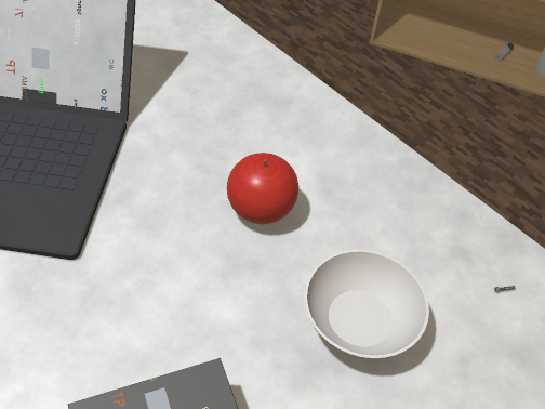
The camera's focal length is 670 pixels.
### Would the point at x=499, y=385 be more than 51 cm from the camera in this shot?
Options: Yes | No
Yes

### Quick one: the point at x=173, y=383 nearer the lens than the point at x=37, y=139?
Options: Yes | No
Yes

### Report the depth value at the bowl located at x=366, y=304.
Options: 35.0 cm | 73.2 cm
73.2 cm

### At what distance from the camera does the point at x=376, y=295 appear?
Options: 122.8 cm | 74.0 cm
74.0 cm

### Order the point at x=5, y=55 and the point at x=438, y=47 by distance to the camera: which is closest?
Options: the point at x=5, y=55 | the point at x=438, y=47
the point at x=5, y=55

### Compute the depth of the point at x=85, y=102 in camera coordinates.
Options: 356.6 cm | 175.7 cm | 86.6 cm
86.6 cm

